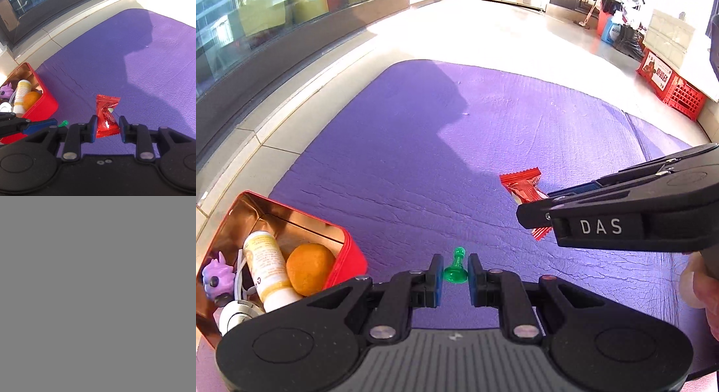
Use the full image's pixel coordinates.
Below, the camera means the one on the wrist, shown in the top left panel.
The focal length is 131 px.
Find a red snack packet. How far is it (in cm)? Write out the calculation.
Pixel: (107, 115)
Opposite edges: (107, 136), (108, 95)
Apparent size = sqrt((108 - 107)**2 + (136 - 95)**2) = 41 px
Physical size ~ 4.6 cm
Distance from the camera = focal length * physical size / apparent size = 131 * 4.6 / 41 = 14.7 cm
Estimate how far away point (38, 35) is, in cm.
51.1
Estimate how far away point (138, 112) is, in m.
0.259
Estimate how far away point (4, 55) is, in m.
0.408
